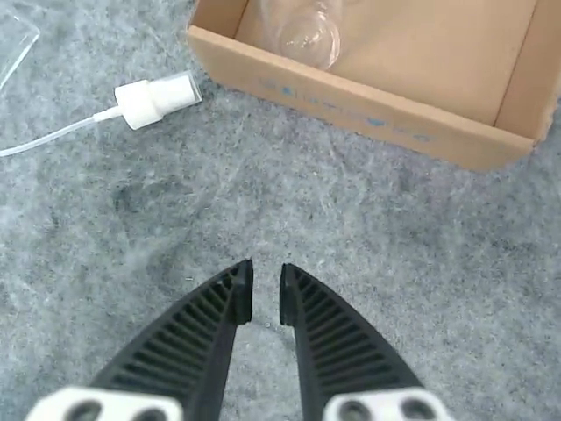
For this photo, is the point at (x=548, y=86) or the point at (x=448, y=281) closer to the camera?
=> The point at (x=548, y=86).
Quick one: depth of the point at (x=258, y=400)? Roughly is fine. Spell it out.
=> Two hundred six millimetres.
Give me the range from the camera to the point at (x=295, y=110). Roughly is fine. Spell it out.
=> Two hundred twenty-seven millimetres.
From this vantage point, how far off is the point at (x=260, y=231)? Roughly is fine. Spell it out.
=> Two hundred eighteen millimetres.
